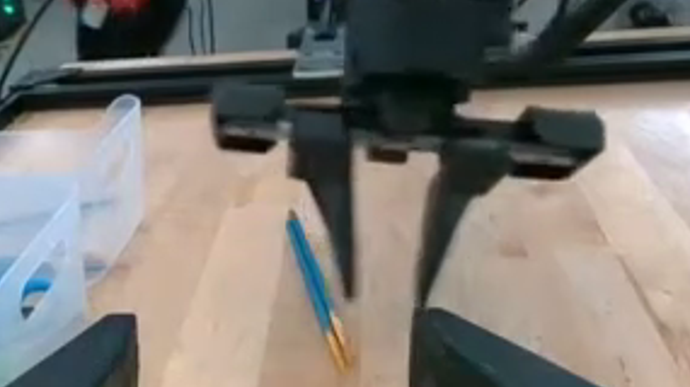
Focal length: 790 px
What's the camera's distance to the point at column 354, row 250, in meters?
About 0.385 m.
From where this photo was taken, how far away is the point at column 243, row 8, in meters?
About 3.541 m.
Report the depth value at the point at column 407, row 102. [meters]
About 0.378 m.
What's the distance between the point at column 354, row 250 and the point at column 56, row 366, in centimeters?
About 30.6 cm.
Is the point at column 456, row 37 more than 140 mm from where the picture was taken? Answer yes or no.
Yes.
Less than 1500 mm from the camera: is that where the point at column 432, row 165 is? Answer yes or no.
Yes.
